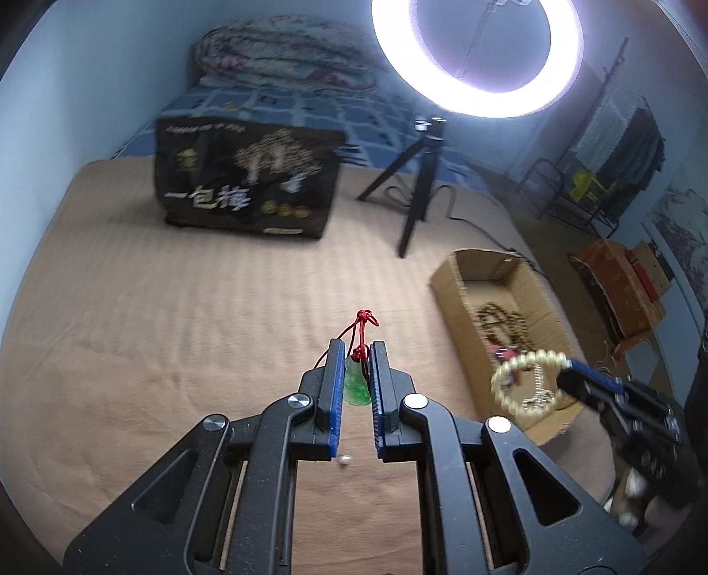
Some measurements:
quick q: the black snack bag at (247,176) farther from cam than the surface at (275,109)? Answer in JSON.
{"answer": false}
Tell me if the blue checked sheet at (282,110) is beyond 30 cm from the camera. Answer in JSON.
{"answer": true}
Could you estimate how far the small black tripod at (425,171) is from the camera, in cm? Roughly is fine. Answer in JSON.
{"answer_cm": 34}
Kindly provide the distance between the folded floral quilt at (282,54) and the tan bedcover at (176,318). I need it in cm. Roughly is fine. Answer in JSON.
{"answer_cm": 97}
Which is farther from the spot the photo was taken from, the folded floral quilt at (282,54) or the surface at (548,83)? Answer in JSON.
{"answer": "folded floral quilt at (282,54)"}
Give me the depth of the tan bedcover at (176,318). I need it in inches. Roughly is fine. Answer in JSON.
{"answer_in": 9}
